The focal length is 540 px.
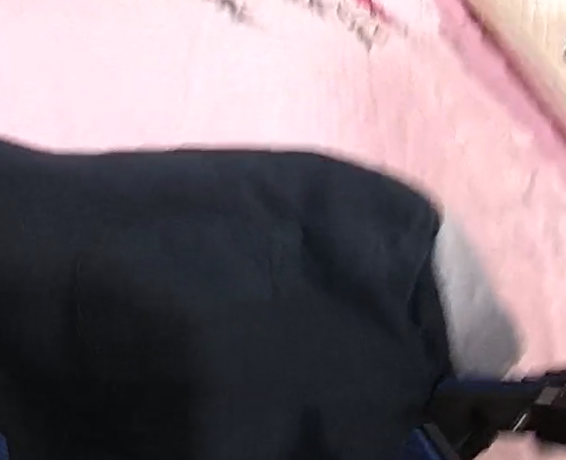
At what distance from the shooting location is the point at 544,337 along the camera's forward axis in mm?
362

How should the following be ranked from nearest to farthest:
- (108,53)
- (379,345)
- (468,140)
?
(379,345) → (108,53) → (468,140)

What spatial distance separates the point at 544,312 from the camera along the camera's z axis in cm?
38.2

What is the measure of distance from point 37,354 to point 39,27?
0.793 feet

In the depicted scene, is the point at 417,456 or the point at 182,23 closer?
the point at 417,456

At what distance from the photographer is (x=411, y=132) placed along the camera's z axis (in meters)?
0.440

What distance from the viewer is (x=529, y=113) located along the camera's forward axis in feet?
2.303

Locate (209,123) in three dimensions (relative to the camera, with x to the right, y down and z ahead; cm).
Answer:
(-4.3, -6.5, 31.7)

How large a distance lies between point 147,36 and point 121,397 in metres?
0.269

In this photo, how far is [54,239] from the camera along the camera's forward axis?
16.0 cm

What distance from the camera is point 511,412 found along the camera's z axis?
0.192 m

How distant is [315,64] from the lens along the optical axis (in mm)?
428

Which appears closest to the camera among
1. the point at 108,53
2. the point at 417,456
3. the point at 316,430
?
the point at 417,456

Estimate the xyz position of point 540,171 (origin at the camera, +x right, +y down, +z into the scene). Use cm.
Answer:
(29.8, -7.2, 56.6)

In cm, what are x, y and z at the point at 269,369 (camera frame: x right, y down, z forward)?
(-0.4, 4.7, 17.7)

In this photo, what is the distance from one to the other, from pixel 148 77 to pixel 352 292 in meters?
0.197

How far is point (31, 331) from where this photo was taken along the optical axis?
15.1cm

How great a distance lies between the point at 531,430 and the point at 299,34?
1.214 ft

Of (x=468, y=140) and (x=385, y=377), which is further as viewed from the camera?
(x=468, y=140)

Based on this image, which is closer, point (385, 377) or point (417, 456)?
point (417, 456)

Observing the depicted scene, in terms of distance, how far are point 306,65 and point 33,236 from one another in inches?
12.19

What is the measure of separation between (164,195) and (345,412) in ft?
0.332

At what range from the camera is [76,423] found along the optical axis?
0.150 metres
